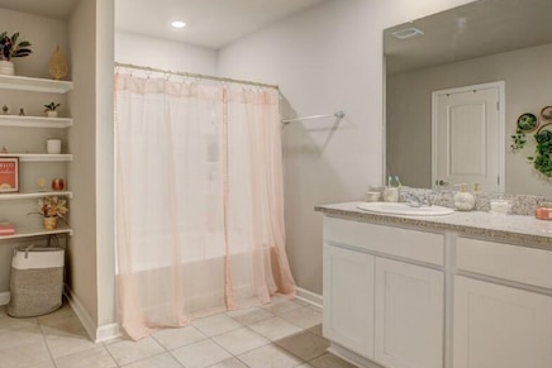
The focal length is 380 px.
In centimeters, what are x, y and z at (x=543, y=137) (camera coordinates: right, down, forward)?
(137, -25, 209)

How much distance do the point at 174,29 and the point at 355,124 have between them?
2062mm

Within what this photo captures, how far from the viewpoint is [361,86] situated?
2825mm

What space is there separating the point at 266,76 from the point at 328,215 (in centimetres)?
180

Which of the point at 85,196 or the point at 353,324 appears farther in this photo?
the point at 85,196

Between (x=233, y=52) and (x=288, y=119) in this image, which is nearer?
(x=288, y=119)

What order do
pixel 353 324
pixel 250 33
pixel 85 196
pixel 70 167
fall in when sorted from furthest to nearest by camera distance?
pixel 250 33, pixel 70 167, pixel 85 196, pixel 353 324

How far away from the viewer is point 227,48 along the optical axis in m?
4.17

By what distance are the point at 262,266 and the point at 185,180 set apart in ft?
3.41

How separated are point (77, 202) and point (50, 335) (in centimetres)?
98

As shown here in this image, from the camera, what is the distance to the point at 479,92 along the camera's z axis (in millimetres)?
2297

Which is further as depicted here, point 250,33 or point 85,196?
point 250,33

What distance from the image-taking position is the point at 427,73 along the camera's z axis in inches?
101

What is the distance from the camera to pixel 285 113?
3490 mm

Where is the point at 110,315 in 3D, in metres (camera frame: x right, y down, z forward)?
(-1.15, 0.90, 2.58)

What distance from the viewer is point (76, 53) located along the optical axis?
295cm

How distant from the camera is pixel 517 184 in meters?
2.19

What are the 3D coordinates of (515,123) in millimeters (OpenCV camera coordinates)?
(1282, -336, 2163)

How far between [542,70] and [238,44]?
9.11 feet

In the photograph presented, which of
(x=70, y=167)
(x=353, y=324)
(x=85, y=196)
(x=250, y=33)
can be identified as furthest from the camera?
(x=250, y=33)

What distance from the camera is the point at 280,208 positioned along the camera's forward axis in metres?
3.44

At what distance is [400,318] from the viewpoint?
2.08 m

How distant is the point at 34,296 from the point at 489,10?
3.66 metres
